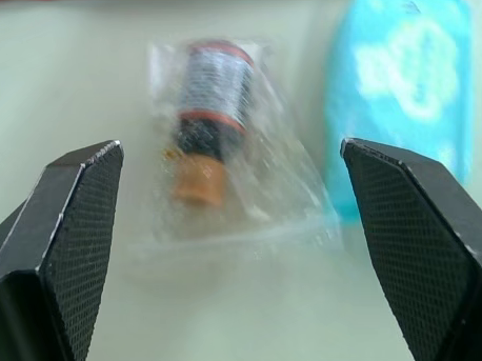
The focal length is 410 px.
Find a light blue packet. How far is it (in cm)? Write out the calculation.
Location: (402, 79)
Edges: (326, 101), (472, 101)
Apparent size = 472 - 326 = 146 px
Physical size ≈ 5.8 cm
Depth = focal length * physical size / apparent size = 410 * 5.8 / 146 = 16.3 cm
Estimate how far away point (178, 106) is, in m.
0.18
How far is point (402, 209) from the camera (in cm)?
7.3
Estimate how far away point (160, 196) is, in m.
0.17
